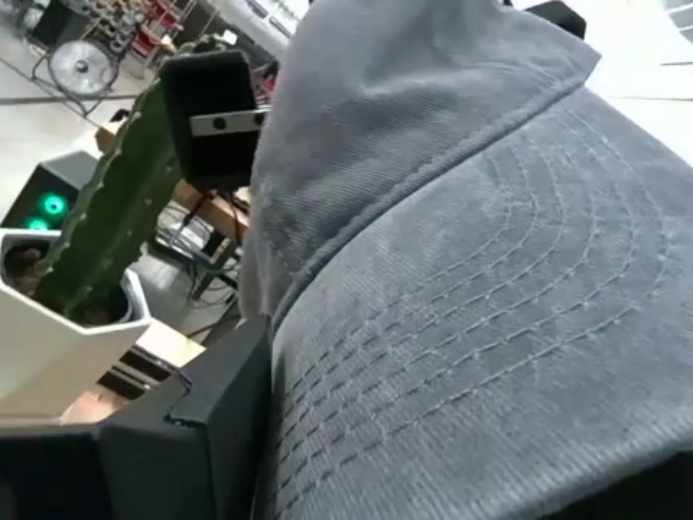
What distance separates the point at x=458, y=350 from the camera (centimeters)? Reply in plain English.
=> From the viewpoint of this photo, the point at x=458, y=350 is 6.8 cm away.
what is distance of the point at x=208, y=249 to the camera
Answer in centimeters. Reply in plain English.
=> Along the camera's viewing axis, the point at x=208, y=249 is 302.1 cm out.
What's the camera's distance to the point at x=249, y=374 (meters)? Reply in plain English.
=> In this image, the depth of the point at x=249, y=374 is roughly 0.080 m.
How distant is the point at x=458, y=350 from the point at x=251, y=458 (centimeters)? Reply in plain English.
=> The point at x=251, y=458 and the point at x=458, y=350 sit about 4.4 cm from each other.
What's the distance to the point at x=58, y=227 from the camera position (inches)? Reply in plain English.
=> Seen from the camera, the point at x=58, y=227 lies at a depth of 74.0 in.
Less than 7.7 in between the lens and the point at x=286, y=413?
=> Yes.
